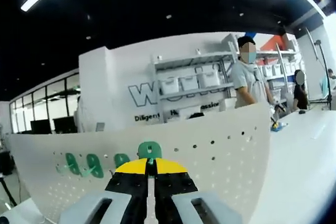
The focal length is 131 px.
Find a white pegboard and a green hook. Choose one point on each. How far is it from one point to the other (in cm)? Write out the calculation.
White pegboard: at (209, 148), depth ≈ 16.0 cm
Green hook: at (148, 150), depth ≈ 13.3 cm
Difference in the image plane ≈ 8.6 cm
Depth difference = 16.0 − 13.3 = 2.7 cm
Distance = √(difference in the image plane² + depth difference²) = √(8.6² + 2.7²) = 9.0 cm
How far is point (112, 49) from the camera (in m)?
2.821
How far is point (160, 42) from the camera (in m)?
2.696
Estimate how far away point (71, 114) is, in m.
3.411
